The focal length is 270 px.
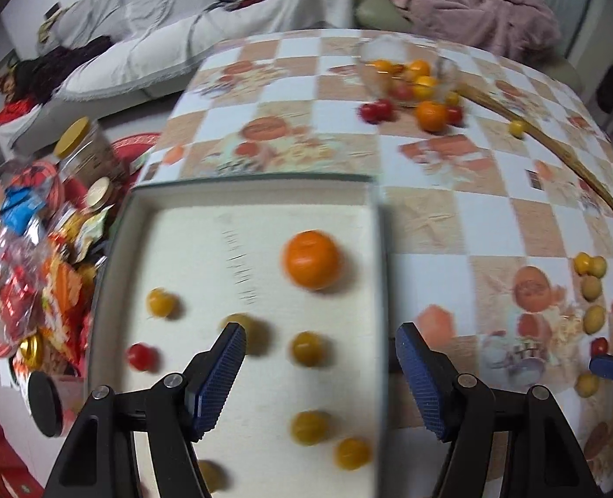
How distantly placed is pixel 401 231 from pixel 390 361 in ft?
0.324

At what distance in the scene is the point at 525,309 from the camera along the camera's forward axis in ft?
0.535

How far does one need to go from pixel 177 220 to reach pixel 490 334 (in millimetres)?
275

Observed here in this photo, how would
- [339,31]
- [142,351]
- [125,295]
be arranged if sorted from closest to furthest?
[142,351] → [125,295] → [339,31]

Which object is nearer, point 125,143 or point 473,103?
point 473,103

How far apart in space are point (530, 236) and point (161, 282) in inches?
13.00

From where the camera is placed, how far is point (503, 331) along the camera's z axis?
0.523 feet

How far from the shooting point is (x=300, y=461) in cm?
13.6

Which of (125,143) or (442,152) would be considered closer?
(442,152)

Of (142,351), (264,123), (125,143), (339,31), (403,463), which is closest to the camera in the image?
(403,463)

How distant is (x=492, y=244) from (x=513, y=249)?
0.024 m

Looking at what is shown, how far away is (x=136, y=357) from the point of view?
0.158 m

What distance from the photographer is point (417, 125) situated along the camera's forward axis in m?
0.249

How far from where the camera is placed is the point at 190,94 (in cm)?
31.6

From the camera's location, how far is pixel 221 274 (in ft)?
0.638

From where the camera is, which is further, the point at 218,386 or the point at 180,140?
the point at 180,140

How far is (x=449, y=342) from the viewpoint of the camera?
0.163m

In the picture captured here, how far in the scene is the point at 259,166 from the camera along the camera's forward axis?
0.784 ft

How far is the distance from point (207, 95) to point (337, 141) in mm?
205

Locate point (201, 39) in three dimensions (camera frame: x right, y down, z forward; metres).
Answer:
(-0.425, -0.822, 0.758)

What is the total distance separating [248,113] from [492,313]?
1.024 ft

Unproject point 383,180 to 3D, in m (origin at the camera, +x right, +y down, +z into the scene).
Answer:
(0.066, -0.060, 0.222)

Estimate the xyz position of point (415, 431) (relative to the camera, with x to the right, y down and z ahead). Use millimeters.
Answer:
(72, 123, 140)
